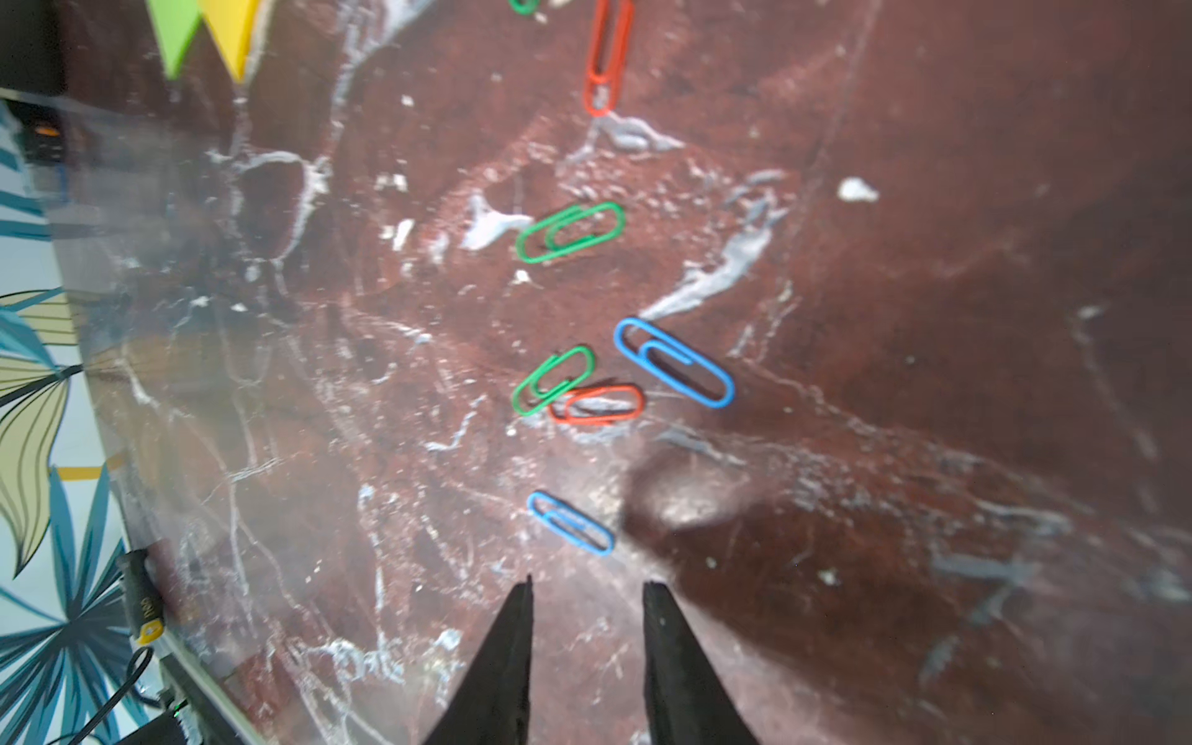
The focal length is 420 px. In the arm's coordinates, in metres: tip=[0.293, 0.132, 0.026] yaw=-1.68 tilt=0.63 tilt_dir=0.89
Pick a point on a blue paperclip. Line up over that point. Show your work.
Blue paperclip: pixel (570, 523)
Spot straight below the gripper: (622, 566)
Error right in the picture ≈ -0.016 m
Error up in the picture ≈ 0.007 m
Picture right, in the arm's axes = (cos(yaw), sin(yaw)) = (cos(-1.68), sin(-1.68)) = (-0.109, -0.994)
Picture up, in the arm's axes = (-sin(yaw), cos(yaw)) = (0.994, -0.109)
Move = error right · picture right + error up · picture up = -0.016 · (-0.109, -0.994) + 0.007 · (0.994, -0.109) = (0.009, 0.015) m
Goal = tip + move = (0.293, 0.132) + (0.009, 0.015) = (0.302, 0.147) m
Length of the move = √(0.009² + 0.015²) = 0.017 m
Lined up already (within 0.02 m)? 0.017 < 0.02, so yes
